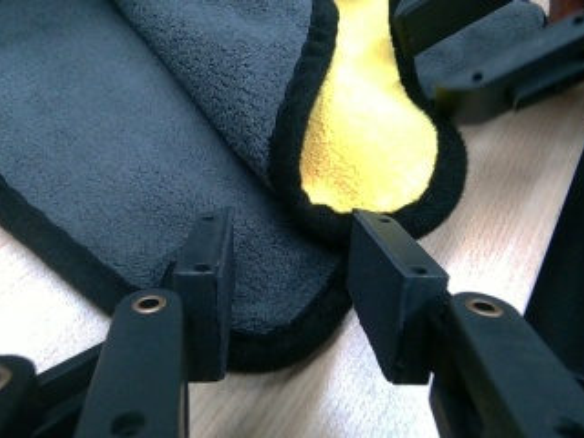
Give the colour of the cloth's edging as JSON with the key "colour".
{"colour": "black"}
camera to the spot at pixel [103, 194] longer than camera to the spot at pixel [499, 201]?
No
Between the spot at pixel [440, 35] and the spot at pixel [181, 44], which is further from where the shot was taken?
The spot at pixel [440, 35]
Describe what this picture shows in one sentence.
A black robotic gripper is held open over a fuzzy grey cloth with black edging, folded to show its yellow side, on a light wood-grain surface.
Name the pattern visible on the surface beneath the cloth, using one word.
woodgrain
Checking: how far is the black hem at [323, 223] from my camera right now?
About 11.9 centimetres
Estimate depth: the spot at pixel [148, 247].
About 10.7 centimetres
